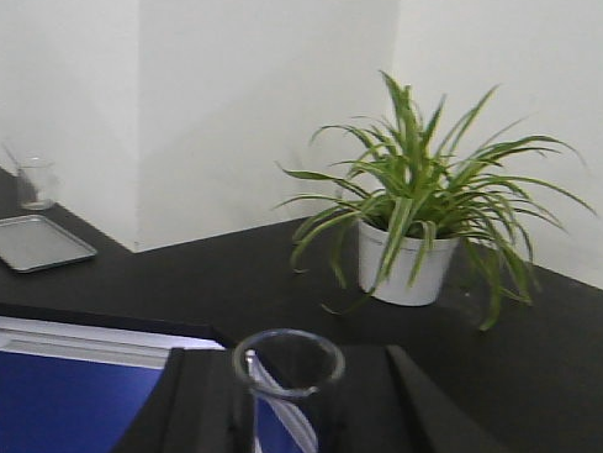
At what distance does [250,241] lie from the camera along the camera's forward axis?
123.9 cm

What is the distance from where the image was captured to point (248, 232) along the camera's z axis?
1.283 m

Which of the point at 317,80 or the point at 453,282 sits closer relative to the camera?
the point at 453,282

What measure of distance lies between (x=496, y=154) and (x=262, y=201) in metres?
0.493

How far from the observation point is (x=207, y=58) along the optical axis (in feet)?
3.613

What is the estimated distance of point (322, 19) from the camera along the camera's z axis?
1.281 m

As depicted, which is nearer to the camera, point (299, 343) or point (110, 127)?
point (299, 343)

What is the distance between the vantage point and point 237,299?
99.0 cm

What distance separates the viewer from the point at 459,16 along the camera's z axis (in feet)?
4.439

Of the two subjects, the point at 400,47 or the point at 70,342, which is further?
the point at 400,47

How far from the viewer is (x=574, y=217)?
4.100ft

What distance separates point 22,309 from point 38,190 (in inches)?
17.37

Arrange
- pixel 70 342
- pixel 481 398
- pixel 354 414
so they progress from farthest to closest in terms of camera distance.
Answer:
pixel 70 342, pixel 481 398, pixel 354 414

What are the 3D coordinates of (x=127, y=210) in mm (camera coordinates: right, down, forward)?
(-320, -29, 1115)

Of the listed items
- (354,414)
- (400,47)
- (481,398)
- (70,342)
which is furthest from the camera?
(400,47)

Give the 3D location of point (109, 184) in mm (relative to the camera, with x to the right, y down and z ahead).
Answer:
(-364, -79, 1146)

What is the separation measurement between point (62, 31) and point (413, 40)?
2.544ft

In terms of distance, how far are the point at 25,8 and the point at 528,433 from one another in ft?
4.032

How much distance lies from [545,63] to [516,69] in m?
0.062

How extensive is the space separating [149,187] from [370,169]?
398 millimetres

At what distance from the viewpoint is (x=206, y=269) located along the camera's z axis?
108.7 centimetres

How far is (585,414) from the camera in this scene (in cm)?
80.6

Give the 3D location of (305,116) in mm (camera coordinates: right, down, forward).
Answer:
(8, -238, 1328)
